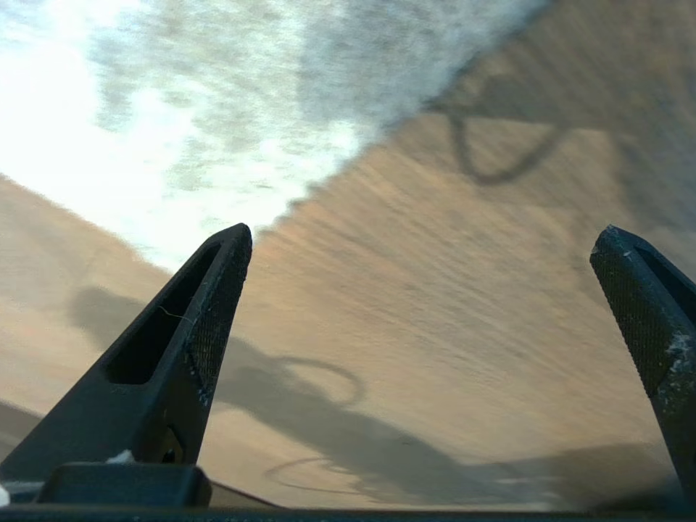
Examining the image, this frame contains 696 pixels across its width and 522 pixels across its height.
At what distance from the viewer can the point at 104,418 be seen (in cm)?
6.9

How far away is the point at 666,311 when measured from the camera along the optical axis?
0.269ft

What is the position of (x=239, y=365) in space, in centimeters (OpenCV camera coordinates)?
(-7.7, 7.6, 34.6)

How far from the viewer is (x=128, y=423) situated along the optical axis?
68 millimetres

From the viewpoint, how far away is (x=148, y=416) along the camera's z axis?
7.0 centimetres

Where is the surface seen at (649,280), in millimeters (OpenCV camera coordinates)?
(62, 4, 89)

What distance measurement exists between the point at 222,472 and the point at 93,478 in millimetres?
641

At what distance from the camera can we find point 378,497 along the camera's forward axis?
1.809ft

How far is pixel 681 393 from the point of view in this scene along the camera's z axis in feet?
0.256

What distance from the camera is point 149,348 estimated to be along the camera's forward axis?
8.6cm

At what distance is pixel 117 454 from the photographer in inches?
2.52

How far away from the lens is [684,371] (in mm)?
76

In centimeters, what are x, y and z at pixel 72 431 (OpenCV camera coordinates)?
(-3.8, 2.4, 6.8)
